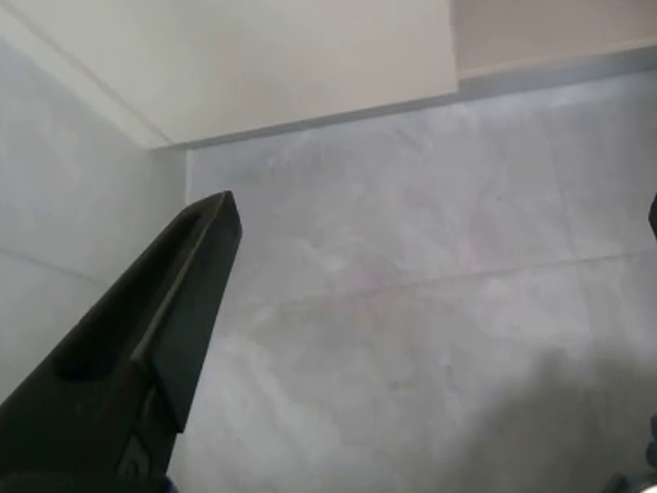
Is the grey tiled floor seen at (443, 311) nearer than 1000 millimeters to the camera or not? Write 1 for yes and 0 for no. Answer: 1
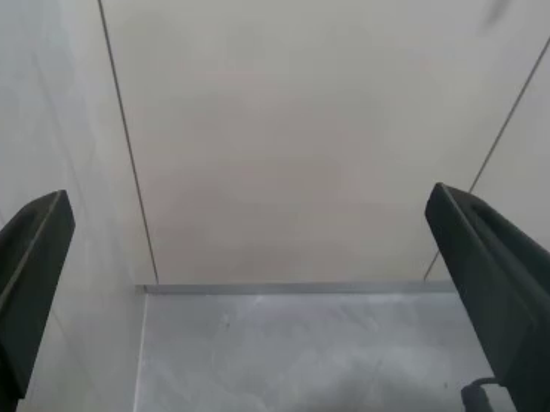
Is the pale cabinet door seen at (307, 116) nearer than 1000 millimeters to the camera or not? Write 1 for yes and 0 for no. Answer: 1
